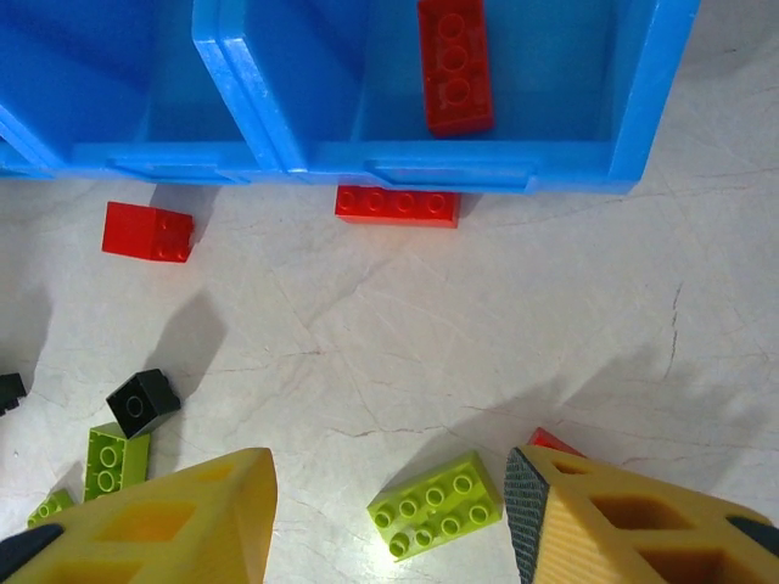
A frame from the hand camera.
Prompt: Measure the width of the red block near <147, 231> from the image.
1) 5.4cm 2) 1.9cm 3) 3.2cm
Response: 3)

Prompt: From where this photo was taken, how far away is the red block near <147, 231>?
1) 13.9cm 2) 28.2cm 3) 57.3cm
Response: 2)

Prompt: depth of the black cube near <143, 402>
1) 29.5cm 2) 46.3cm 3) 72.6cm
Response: 1)

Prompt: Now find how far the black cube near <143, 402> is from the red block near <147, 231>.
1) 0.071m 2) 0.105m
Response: 2)

